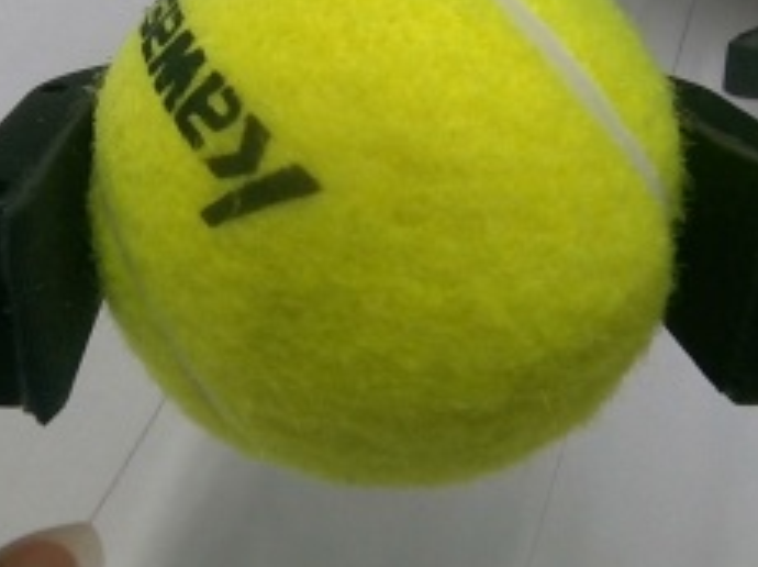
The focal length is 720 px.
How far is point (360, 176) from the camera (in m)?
0.05
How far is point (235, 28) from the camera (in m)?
0.05
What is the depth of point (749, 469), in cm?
18.2
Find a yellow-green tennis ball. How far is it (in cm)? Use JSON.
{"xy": [387, 189], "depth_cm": 5.0}
